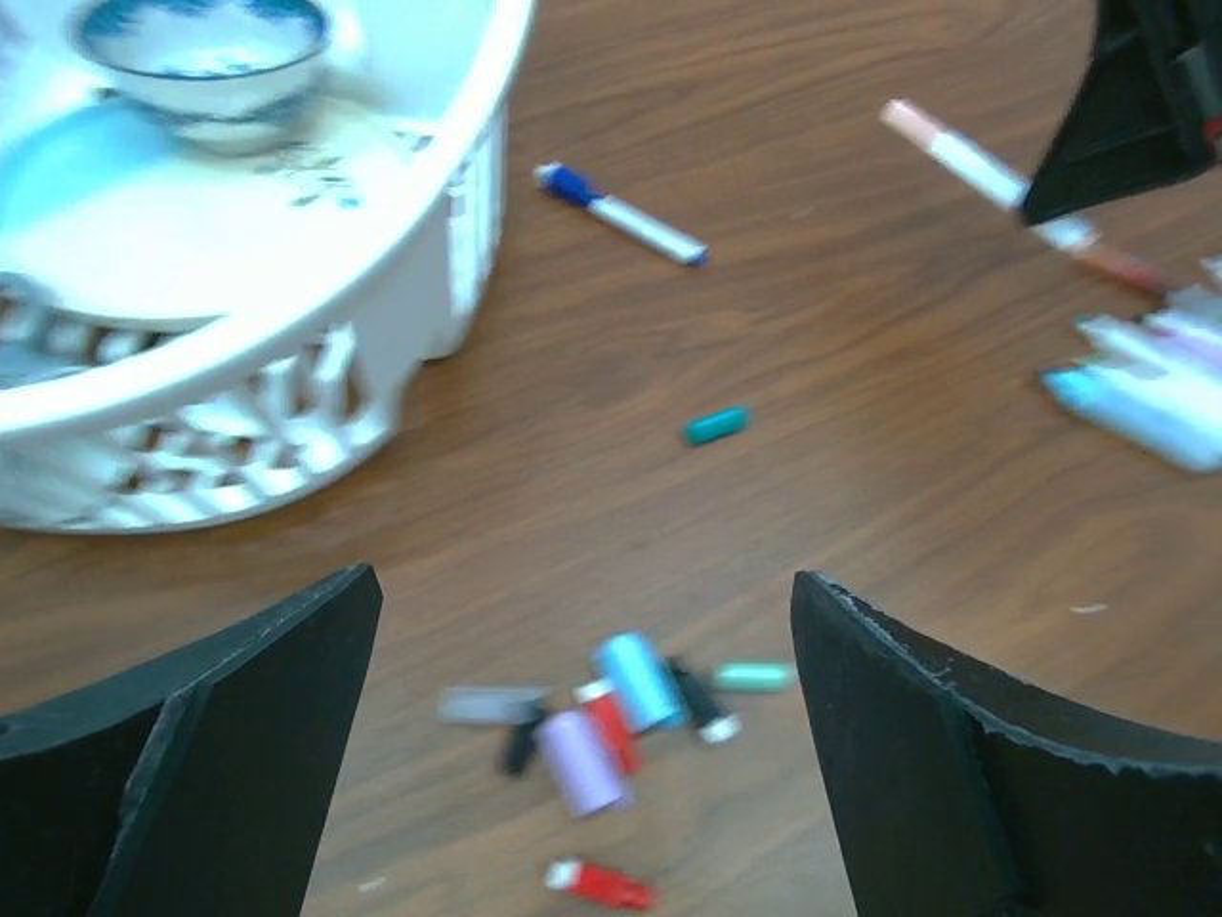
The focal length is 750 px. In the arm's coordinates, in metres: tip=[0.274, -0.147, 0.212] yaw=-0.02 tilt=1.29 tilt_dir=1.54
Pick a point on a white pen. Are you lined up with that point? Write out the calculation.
White pen: pixel (569, 186)
Spot straight below the gripper: (582, 711)
Offset right in the image ≈ -0.013 m
Offset up in the image ≈ 0.291 m
Image right, in the arm's axes = (cos(yaw), sin(yaw)) = (cos(-0.02), sin(-0.02)) = (1.000, -0.020)
Image up, in the arm's axes = (-sin(yaw), cos(yaw)) = (0.020, 1.000)
Move = offset right * image right + offset up * image up = -0.013 * (1.000, -0.020) + 0.291 * (0.020, 1.000) = (-0.007, 0.291) m
New position = tip + move = (0.274, -0.147) + (-0.007, 0.291) = (0.267, 0.144) m
Length of the move = sqrt((-0.007)^2 + 0.291^2) = 0.291 m
Lined up (within 0.02 m)? 0.291 >= 0.02, so no
